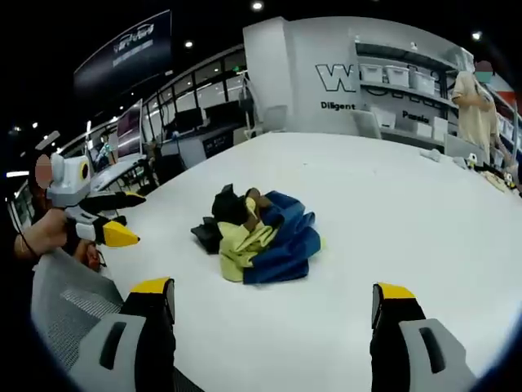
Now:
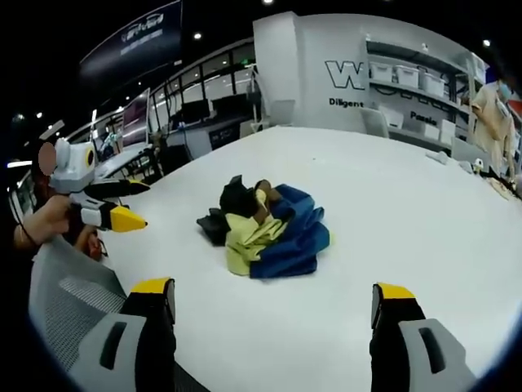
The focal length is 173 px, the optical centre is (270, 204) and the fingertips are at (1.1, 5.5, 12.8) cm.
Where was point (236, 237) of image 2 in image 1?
[228, 244]
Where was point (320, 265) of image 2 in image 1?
[312, 270]
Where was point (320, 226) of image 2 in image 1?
[311, 231]
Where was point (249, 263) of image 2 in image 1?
[243, 269]
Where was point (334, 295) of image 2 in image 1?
[328, 298]
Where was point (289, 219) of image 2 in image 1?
[279, 225]
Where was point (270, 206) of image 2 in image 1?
[260, 213]
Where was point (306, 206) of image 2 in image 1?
[295, 211]
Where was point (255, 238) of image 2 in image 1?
[247, 244]
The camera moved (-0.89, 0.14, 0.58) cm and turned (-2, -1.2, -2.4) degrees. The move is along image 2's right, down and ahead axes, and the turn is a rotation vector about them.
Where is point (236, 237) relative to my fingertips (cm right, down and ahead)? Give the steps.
In image 1: (228, 244)
Lens distortion: small
With the camera's turn undone = (228, 244) rotated by (2, 1.2, 2.4) degrees = (231, 236)
Disparity in x = 231 - 236 = -5 px, too small to triangulate
Depth by eye: about 20.7 cm
Right of the camera: about -4.3 cm
Down from the camera: about 4.0 cm
Offset = (right, down, depth) - fingertips = (-4.3, 4.0, 20.7) - (1.1, 5.5, 12.8) = (-5.4, -1.5, 7.9) cm
Between the fingers? no
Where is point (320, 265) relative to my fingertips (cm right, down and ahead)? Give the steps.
In image 1: (312, 270)
Lens distortion: small
With the camera's turn undone = (312, 270) rotated by (2, 1.2, 2.4) degrees = (313, 265)
Disparity in x = 313 - 320 = -7 px, too small to triangulate
Depth by eye: about 21.6 cm
Right of the camera: about 6.8 cm
Down from the camera: about 8.3 cm
Offset = (right, down, depth) - fingertips = (6.8, 8.3, 21.6) - (1.1, 5.5, 12.8) = (5.7, 2.8, 8.8) cm
Between the fingers? no
